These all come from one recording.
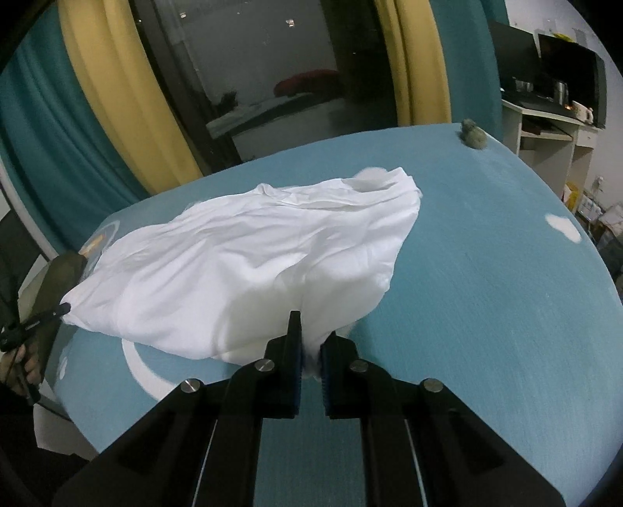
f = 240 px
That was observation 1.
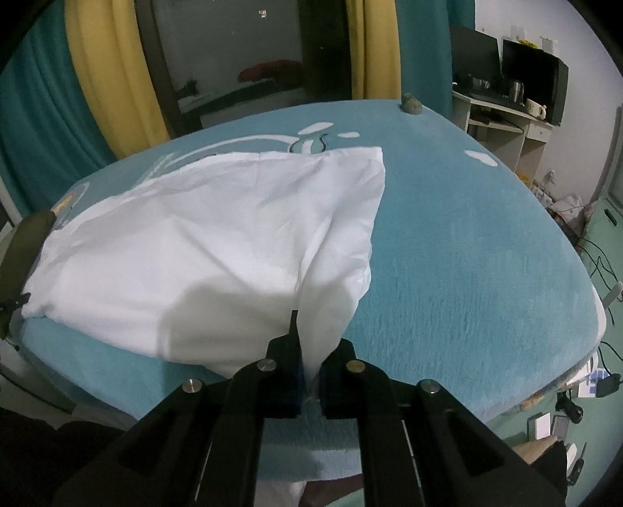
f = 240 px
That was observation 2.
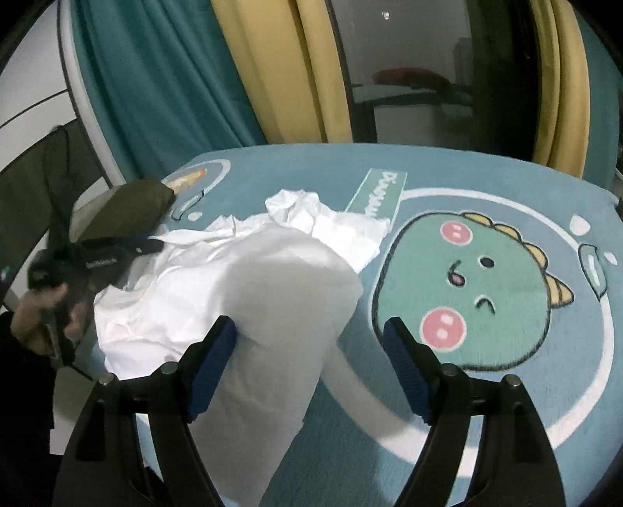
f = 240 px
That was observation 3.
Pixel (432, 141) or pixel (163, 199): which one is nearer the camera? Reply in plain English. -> Going with pixel (163, 199).
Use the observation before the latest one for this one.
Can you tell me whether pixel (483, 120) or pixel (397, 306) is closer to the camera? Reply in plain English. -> Pixel (397, 306) is the nearer one.
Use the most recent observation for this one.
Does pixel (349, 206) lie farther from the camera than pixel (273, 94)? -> no
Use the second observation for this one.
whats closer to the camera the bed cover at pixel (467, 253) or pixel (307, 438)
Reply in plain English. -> Pixel (307, 438), it seems.
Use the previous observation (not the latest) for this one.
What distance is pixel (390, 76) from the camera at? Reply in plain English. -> Looks like 578 mm.
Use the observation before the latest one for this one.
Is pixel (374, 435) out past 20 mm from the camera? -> yes
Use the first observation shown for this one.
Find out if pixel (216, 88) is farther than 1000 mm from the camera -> no
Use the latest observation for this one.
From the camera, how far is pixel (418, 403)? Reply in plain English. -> 66 mm or so.
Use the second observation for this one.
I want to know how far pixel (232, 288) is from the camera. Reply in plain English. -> The depth is 134 mm.
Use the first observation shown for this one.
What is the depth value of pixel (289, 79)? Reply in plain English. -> The camera is 698 mm from pixel (289, 79).
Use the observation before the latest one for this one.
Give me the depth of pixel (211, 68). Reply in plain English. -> I'd estimate 643 mm.
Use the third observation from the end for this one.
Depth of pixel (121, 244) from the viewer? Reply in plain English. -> The depth is 268 mm.
